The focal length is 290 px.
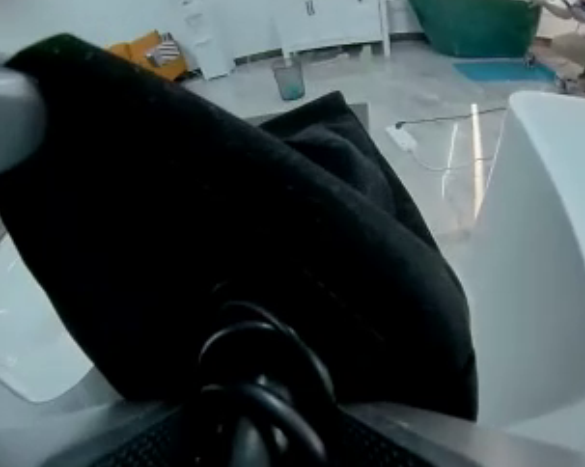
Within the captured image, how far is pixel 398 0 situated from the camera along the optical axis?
8.109ft

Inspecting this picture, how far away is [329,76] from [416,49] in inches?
39.46

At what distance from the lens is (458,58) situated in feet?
7.396

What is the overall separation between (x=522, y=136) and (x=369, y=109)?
143.7 centimetres

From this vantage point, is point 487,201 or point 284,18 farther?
point 284,18

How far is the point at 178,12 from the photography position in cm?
263.6

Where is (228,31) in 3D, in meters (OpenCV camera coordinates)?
(-0.693, -2.374, 2.991)

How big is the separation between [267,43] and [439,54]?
6.111ft

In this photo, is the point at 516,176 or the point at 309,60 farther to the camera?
the point at 309,60

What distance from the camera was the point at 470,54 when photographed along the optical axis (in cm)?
221.1

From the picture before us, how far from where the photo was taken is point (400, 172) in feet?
4.610

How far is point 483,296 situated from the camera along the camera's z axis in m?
0.810

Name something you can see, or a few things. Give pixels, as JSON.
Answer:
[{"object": "bag", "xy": [226, 240]}]

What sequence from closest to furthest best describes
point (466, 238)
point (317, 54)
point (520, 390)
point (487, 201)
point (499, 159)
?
1. point (520, 390)
2. point (499, 159)
3. point (487, 201)
4. point (466, 238)
5. point (317, 54)

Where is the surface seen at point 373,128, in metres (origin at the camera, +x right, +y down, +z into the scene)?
(0.497, -0.640, 1.712)

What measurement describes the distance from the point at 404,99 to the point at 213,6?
2.471m

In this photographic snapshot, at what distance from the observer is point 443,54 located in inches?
92.95

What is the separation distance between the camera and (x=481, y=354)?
0.738m
